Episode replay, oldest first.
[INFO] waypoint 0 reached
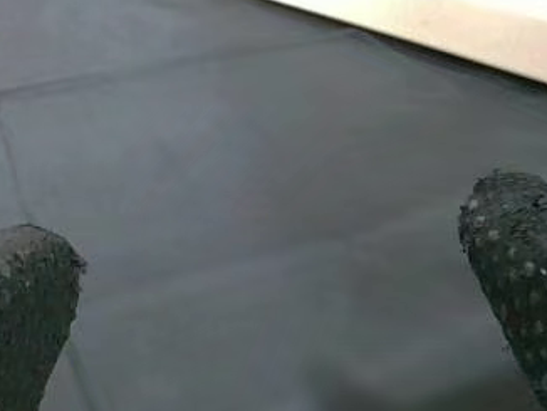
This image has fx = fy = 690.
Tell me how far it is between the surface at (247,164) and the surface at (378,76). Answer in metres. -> Approximately 0.120 m.
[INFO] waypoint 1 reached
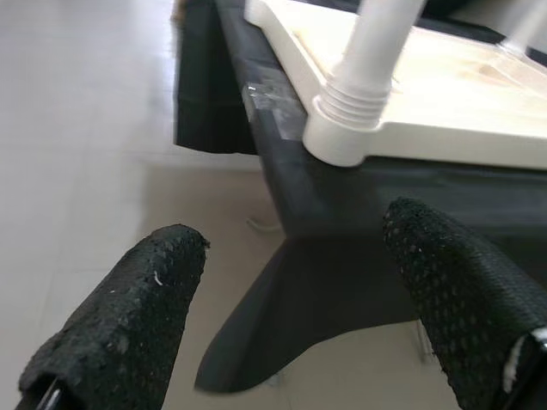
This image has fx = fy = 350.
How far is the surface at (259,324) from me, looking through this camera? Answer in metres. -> Maybe 0.268 m.
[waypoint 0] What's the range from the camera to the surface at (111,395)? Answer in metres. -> 0.220 m, roughly.
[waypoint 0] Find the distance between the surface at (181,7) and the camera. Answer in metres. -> 0.501 m, roughly.
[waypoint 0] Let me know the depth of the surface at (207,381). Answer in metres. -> 0.225 m from the camera.
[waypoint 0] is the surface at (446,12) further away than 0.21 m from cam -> Yes
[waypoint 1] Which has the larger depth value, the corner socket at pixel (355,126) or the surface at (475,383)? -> The more distant is the corner socket at pixel (355,126).
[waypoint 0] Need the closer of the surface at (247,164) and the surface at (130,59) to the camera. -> The surface at (247,164) is closer to the camera.
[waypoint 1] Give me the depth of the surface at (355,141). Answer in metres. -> About 0.269 m from the camera.
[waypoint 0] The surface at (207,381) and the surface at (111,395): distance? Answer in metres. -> That's roughly 0.031 m.
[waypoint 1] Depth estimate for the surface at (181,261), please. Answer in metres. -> The depth is 0.086 m.
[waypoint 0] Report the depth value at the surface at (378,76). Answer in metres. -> Roughly 0.405 m.
